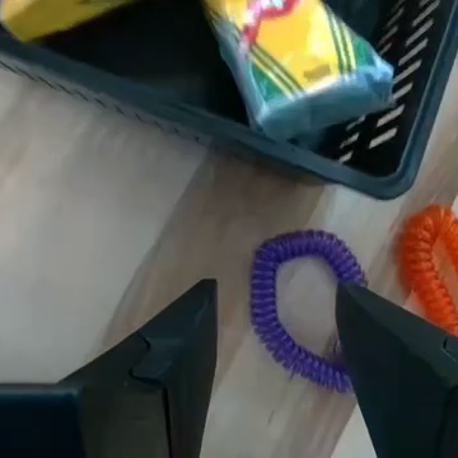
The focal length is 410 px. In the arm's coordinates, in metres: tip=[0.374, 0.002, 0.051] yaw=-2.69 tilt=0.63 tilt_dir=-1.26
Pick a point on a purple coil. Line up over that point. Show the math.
Purple coil: at (302, 243)
Where the gripper would land: (260, 312)
Gap right in the picture ≈ 0.014 m
Gap up in the picture ≈ 0.023 m
Picture right, in the arm's axes = (cos(yaw), sin(yaw)) = (cos(-2.69), sin(-2.69)) = (-0.900, -0.436)
Picture up, in the arm's axes = (-sin(yaw), cos(yaw)) = (0.436, -0.900)
Move = gap right × picture right + gap up × picture up = 0.014 × (-0.900, -0.436) + 0.023 × (0.436, -0.900) = (-0.003, -0.027) m
Goal = tip + move = (0.374, 0.002) + (-0.003, -0.027) = (0.371, -0.025) m
Length of the move = √((-0.003)² + (-0.027)²) = 0.027 m
Lined up before moving (within 0.02 m)? 0.027 ≥ 0.02, so no
